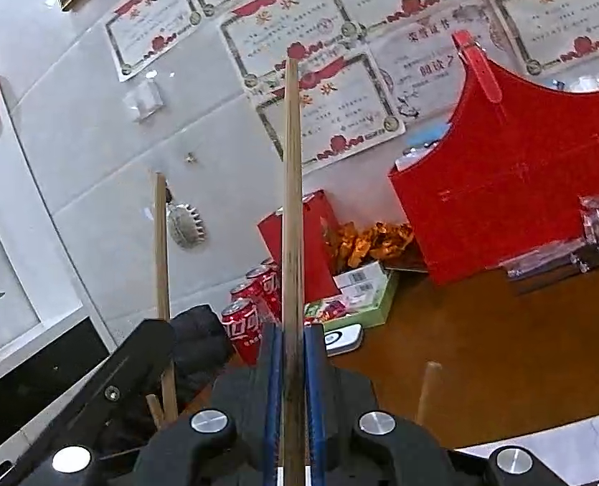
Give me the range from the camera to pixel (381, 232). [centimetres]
About 82.2 centimetres.
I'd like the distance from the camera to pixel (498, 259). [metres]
About 0.662 metres.
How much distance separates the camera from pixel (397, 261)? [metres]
About 0.791 metres.
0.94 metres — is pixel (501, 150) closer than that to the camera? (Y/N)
Y.
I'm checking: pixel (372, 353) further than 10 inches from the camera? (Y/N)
Y.
